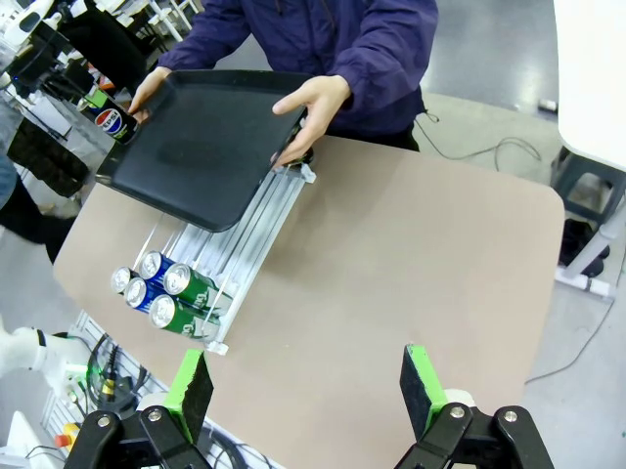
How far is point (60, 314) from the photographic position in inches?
81.94

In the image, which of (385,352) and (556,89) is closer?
(385,352)

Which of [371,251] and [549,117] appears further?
[549,117]

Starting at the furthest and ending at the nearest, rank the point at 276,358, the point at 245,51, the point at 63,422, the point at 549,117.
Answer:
1. the point at 245,51
2. the point at 549,117
3. the point at 63,422
4. the point at 276,358

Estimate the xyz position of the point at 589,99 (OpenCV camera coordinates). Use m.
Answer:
(0.600, -0.314, 0.563)

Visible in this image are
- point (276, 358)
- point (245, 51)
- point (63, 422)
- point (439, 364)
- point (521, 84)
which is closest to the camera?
point (439, 364)

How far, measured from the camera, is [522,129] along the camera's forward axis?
5.053 ft

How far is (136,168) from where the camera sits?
23.65 inches

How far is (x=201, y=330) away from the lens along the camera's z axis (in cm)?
56.0

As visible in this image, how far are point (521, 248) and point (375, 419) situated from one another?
35.0 centimetres

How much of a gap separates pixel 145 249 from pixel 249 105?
431 mm

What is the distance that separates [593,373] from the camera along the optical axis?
41.15 inches

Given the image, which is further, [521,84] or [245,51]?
[245,51]

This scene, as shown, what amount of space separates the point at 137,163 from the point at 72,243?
19.75 inches

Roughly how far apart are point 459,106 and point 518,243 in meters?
1.480

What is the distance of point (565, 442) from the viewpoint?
3.212 ft

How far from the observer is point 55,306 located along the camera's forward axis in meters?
2.139

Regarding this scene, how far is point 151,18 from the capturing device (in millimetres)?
2350

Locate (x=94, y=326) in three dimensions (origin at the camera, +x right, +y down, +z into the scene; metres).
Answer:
(-0.663, 0.254, 0.916)

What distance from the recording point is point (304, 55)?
641 millimetres

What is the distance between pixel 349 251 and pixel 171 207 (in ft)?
0.982

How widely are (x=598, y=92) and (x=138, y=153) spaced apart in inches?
39.03

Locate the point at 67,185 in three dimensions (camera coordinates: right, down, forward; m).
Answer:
(-1.879, -0.440, 2.235)
